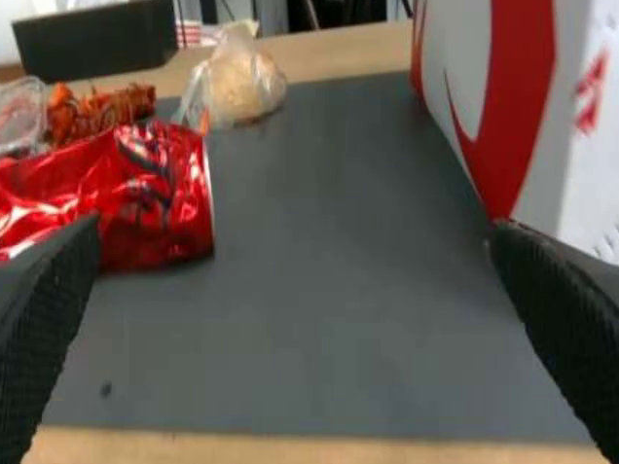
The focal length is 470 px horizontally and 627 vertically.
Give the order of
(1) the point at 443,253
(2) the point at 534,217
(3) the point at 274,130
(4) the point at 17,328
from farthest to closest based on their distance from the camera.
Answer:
(3) the point at 274,130 > (1) the point at 443,253 > (2) the point at 534,217 > (4) the point at 17,328

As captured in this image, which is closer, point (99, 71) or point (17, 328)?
point (17, 328)

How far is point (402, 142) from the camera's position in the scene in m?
0.381

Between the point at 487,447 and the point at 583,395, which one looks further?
the point at 487,447

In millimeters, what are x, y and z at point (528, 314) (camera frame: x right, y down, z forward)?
(49, 14, 114)

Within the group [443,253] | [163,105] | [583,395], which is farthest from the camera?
[163,105]

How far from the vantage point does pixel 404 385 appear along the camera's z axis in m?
0.198

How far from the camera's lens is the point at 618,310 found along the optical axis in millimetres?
89

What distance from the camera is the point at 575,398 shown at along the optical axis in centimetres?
10.1

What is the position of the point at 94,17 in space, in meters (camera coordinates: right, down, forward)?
(-0.315, -0.236, 0.648)

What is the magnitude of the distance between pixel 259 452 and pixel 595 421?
0.382ft

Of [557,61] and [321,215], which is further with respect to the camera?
[321,215]

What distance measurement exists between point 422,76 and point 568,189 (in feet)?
0.653

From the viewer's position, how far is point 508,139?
229 millimetres

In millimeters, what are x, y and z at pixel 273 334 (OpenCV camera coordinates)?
(-18, 37, 227)

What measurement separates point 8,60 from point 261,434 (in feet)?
2.661

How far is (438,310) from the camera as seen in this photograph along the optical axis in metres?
0.229

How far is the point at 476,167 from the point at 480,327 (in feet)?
0.252

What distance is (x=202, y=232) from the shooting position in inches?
10.37

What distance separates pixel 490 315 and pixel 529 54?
86mm

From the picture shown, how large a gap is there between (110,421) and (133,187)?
4.14 inches

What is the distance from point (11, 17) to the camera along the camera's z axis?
2.371 ft

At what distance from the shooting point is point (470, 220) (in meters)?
0.285
